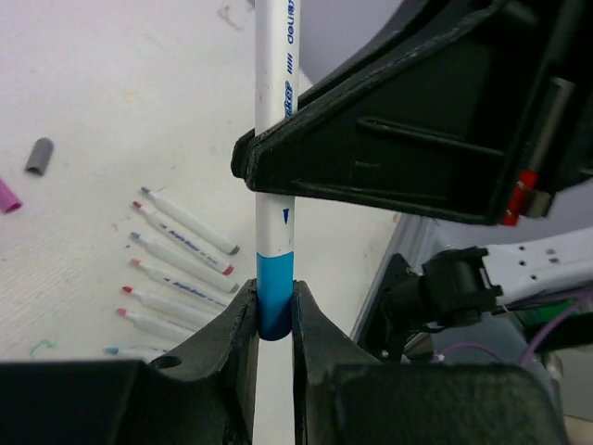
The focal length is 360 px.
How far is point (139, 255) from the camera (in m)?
0.316
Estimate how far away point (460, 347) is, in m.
0.614
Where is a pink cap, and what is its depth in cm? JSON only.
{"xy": [11, 203], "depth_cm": 25.9}
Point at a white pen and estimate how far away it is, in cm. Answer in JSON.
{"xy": [163, 204], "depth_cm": 34.6}
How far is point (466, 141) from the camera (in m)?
0.116
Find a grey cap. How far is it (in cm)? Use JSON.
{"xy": [40, 157], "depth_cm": 28.6}
